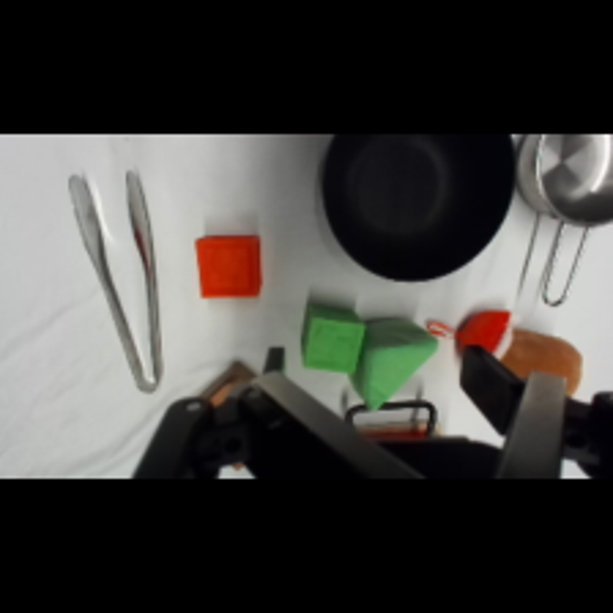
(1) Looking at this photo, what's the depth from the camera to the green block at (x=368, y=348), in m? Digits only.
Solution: 0.338
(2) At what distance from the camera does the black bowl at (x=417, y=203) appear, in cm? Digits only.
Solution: 36.0
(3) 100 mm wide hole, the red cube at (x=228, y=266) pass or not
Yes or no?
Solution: yes
